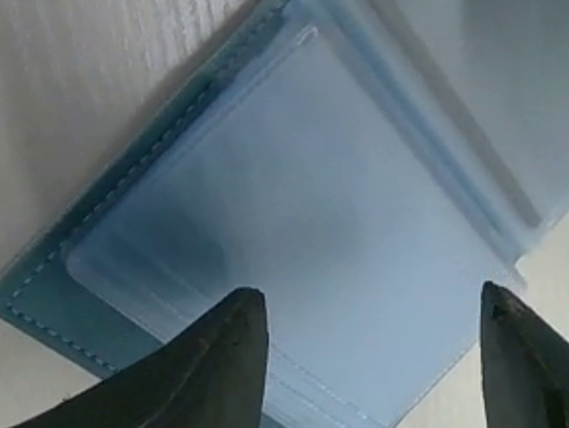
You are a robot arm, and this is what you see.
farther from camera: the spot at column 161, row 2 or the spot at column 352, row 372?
The spot at column 352, row 372, I'd say.
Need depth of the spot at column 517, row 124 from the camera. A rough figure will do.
I'd say 179 mm.
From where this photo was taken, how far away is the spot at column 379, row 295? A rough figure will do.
Close to 176 mm.
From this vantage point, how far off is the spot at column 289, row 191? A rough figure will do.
I'd estimate 157 mm.
